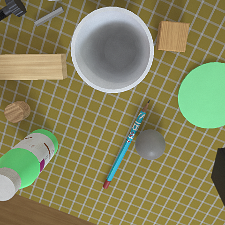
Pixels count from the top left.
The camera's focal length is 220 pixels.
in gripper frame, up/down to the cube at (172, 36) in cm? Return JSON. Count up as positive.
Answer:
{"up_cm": 1.6}
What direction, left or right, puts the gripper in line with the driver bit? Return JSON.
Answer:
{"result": "left"}
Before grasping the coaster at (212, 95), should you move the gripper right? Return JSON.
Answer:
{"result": true}
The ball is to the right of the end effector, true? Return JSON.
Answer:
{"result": true}
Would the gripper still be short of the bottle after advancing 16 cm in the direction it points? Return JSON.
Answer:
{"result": false}
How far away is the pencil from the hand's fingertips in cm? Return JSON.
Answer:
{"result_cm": 21.7}
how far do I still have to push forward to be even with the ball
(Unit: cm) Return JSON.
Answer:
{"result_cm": 14.7}
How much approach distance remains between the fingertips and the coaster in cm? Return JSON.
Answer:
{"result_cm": 18.8}
